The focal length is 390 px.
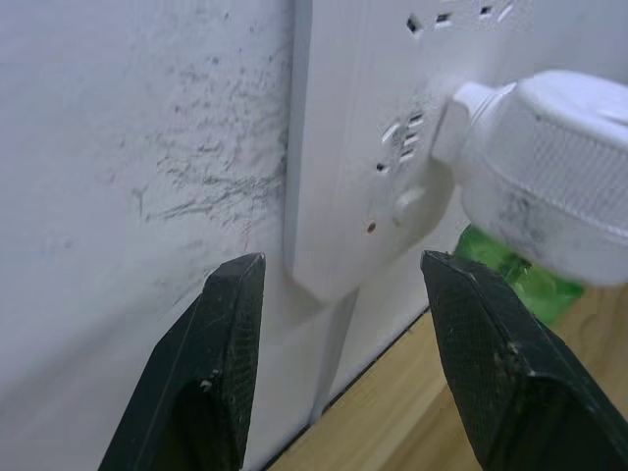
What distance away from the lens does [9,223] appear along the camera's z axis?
7.9 cm

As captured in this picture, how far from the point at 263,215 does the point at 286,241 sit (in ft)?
0.050

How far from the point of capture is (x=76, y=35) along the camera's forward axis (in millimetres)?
71

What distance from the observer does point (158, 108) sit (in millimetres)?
89

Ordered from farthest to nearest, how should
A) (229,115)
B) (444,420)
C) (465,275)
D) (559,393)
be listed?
(444,420), (229,115), (465,275), (559,393)

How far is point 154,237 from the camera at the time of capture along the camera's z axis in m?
0.107

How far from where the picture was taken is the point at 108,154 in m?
0.086

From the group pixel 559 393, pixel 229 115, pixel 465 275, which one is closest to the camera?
pixel 559 393

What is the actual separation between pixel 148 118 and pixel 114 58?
0.047 ft

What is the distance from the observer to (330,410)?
0.986 feet

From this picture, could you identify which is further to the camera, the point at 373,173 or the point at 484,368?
the point at 373,173

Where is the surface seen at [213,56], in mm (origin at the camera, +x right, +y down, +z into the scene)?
(-24, -42, 91)

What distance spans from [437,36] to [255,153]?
2.51 inches

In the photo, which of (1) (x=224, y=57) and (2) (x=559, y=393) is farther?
(1) (x=224, y=57)

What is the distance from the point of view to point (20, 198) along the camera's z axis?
0.079 metres

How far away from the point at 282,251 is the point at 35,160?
0.082m

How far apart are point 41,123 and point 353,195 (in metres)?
0.091

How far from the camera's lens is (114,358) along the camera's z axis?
0.119m

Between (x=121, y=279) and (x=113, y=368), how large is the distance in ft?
0.114

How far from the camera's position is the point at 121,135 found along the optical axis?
86 millimetres

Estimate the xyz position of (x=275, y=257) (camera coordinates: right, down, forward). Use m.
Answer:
(-0.014, 0.008, 0.142)

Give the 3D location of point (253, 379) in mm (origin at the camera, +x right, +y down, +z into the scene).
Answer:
(-13, 30, 81)

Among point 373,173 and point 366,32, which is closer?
point 366,32
